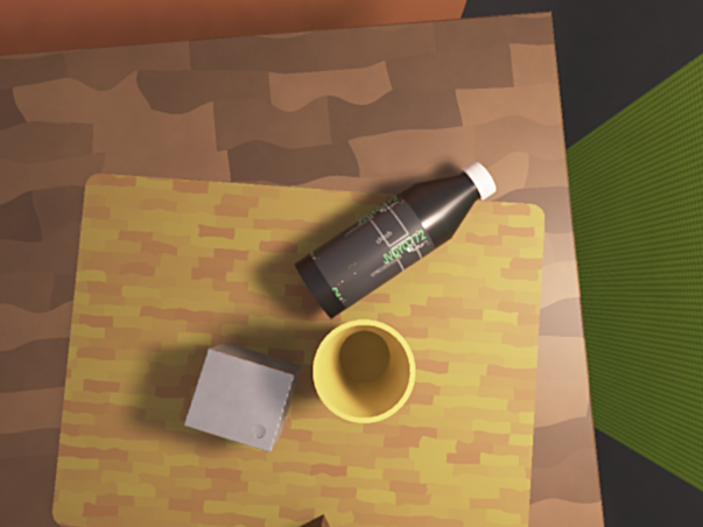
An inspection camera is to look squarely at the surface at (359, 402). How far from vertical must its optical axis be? 84°
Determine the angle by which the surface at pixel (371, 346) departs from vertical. 90°
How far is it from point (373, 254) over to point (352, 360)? 101 millimetres
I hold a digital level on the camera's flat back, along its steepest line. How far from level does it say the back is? 3°
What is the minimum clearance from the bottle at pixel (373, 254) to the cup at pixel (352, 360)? 14 millimetres
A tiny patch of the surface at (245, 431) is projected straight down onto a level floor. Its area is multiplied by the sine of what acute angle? 90°
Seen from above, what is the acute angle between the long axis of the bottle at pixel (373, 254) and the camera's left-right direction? 34°
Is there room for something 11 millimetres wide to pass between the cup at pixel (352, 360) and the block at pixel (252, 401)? yep
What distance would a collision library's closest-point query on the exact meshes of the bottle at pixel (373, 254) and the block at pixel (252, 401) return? 48 millimetres
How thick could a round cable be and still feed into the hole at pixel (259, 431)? 10 millimetres
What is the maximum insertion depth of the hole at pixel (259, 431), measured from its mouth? 3 millimetres
